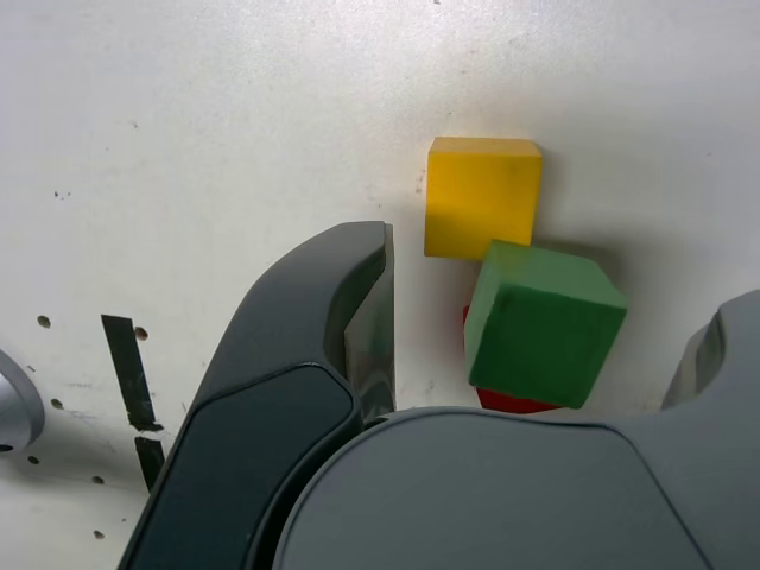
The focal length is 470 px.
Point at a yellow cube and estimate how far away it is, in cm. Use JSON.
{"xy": [483, 181], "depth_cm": 16.2}
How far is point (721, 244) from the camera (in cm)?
19.7
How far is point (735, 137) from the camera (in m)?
0.178
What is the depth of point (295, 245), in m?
0.232
